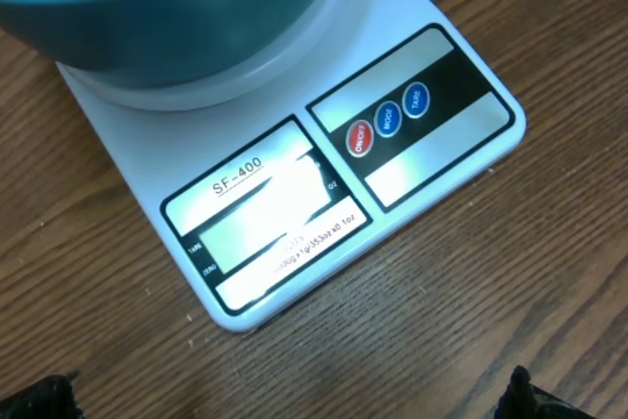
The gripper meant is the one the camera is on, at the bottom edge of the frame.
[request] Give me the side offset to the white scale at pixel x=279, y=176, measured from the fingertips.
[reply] 0.5 cm to the left
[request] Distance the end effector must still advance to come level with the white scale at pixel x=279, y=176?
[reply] 10.3 cm
